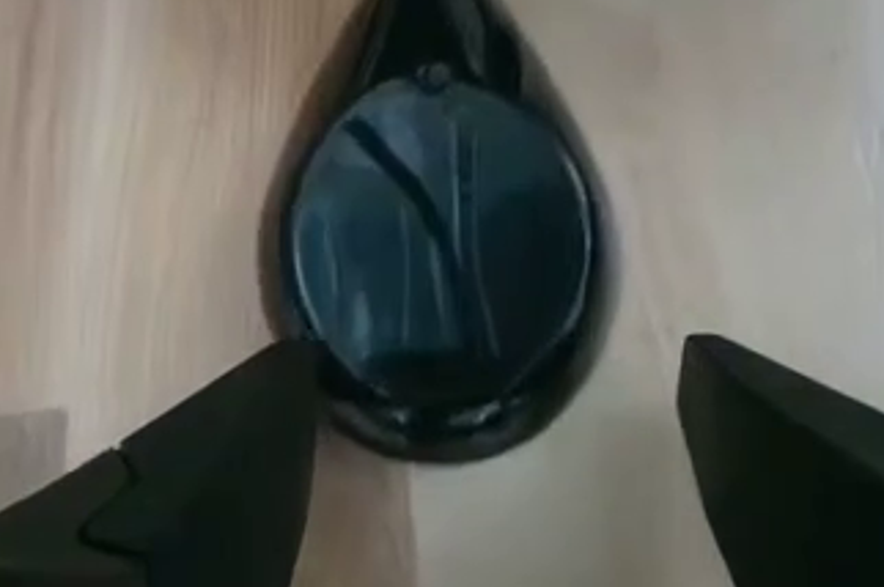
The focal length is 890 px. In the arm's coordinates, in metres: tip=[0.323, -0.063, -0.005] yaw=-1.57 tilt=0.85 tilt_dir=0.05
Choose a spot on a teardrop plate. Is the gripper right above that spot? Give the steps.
Teardrop plate: pixel (437, 234)
Where the gripper would land: (505, 383)
Error right in the image ≈ -0.008 m
Error up in the image ≈ 0.016 m
Image right, in the arm's axes = (cos(yaw), sin(yaw)) = (cos(-1.57), sin(-1.57)) = (0.001, -1.000)
Image up, in the arm's axes = (-sin(yaw), cos(yaw)) = (1.000, 0.001)
Move = error right × image right + error up × image up = -0.008 × (0.001, -1.000) + 0.016 × (1.000, 0.001) = (0.016, 0.008) m
Target = tip + move = (0.323, -0.063) + (0.016, 0.008) = (0.339, -0.055) m
Length of the move = √(0.016² + 0.008²) = 0.018 m
Lined up (within 0.02 m)? 0.018 < 0.02, so yes
